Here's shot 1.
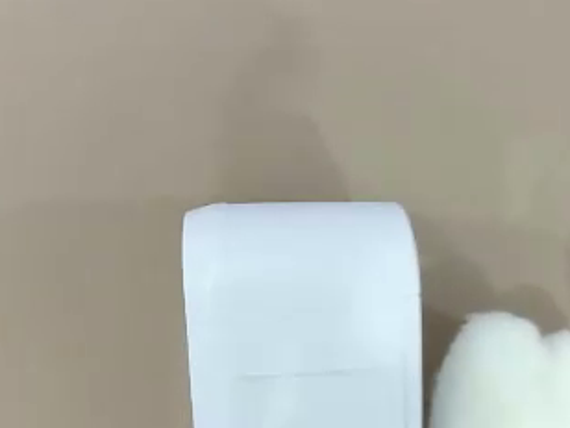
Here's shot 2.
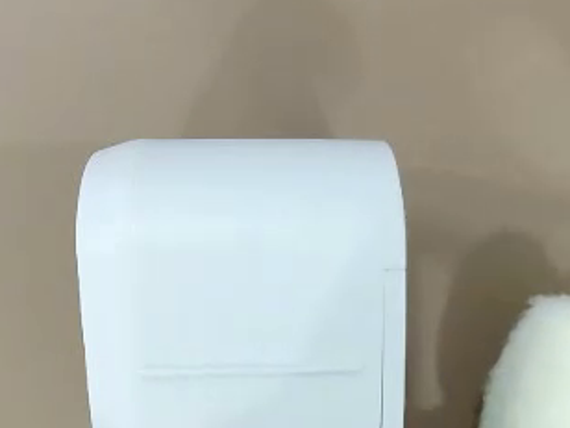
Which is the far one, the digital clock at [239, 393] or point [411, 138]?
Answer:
Point [411, 138].
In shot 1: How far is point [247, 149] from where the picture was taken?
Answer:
19.7 centimeters.
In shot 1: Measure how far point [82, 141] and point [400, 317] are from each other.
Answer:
11.3 centimeters.
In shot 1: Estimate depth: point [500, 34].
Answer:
20.1 centimeters.
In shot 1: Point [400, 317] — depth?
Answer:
13.1 centimeters.
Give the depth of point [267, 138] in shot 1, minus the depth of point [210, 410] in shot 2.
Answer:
10.6 centimeters.
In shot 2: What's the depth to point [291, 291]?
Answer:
9.2 centimeters.
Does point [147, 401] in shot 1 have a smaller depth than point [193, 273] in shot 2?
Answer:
No.
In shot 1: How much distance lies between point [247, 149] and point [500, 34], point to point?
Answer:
8.8 centimeters.
